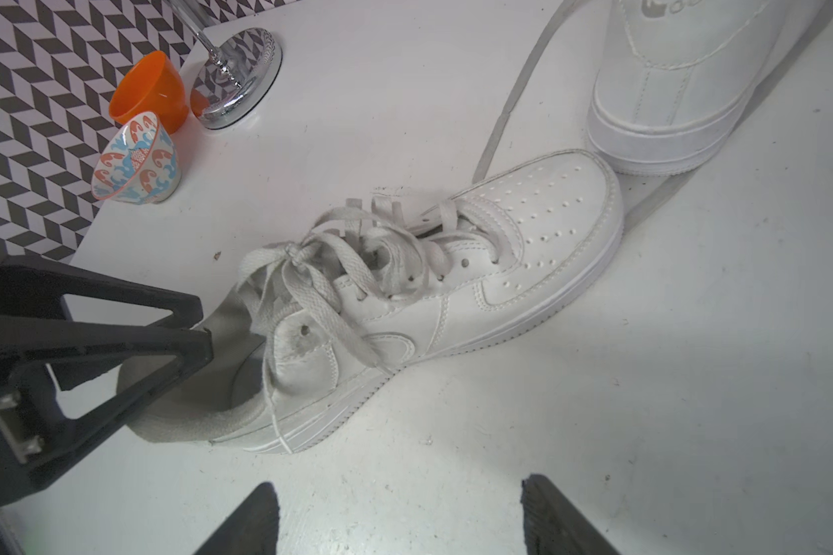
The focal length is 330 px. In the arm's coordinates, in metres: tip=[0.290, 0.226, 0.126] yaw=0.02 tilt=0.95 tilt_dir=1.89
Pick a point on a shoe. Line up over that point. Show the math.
Shoe: pixel (359, 303)
Where the gripper would land: (460, 484)
Gap right in the picture ≈ -0.029 m
Gap up in the picture ≈ 0.077 m
Picture right, in the arm's axes = (cos(yaw), sin(yaw)) = (cos(0.02), sin(0.02)) = (1.000, 0.020)
Picture up, in the arm's axes = (-sin(yaw), cos(yaw)) = (-0.020, 1.000)
Move = gap right · picture right + gap up · picture up = -0.029 · (1.000, 0.020) + 0.077 · (-0.020, 1.000) = (-0.031, 0.076) m
Goal = tip + move = (0.290, 0.226) + (-0.031, 0.076) = (0.259, 0.302) m
Length of the move = √((-0.031)² + 0.076²) = 0.082 m
Already lined up (within 0.02 m)? 0.082 ≥ 0.02, so no
